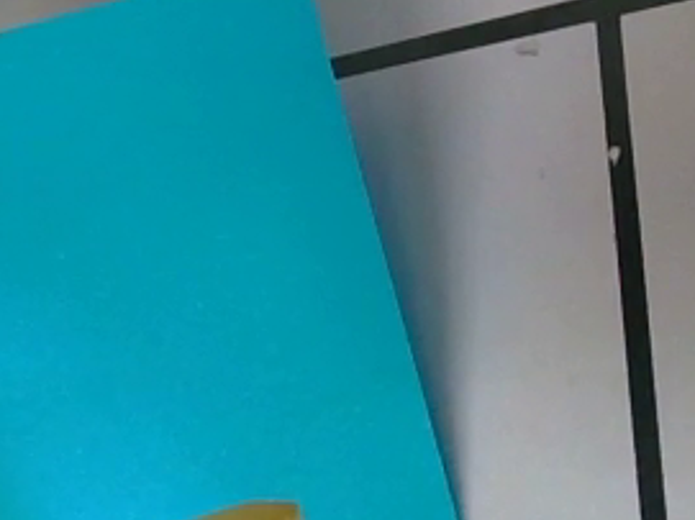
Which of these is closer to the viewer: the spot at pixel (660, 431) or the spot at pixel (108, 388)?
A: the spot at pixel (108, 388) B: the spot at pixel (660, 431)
B: the spot at pixel (660, 431)
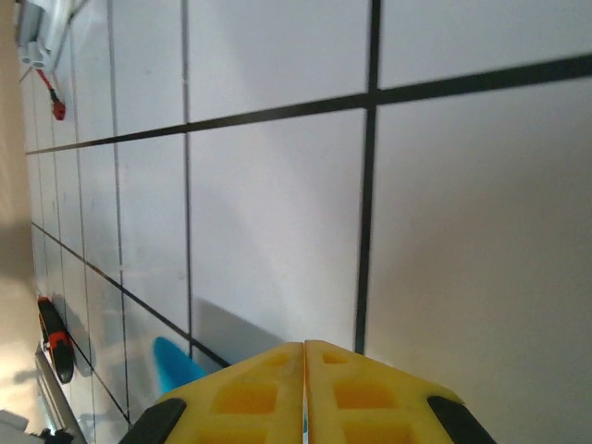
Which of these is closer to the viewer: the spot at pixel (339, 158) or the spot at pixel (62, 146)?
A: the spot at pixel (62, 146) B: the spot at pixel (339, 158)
B: the spot at pixel (339, 158)
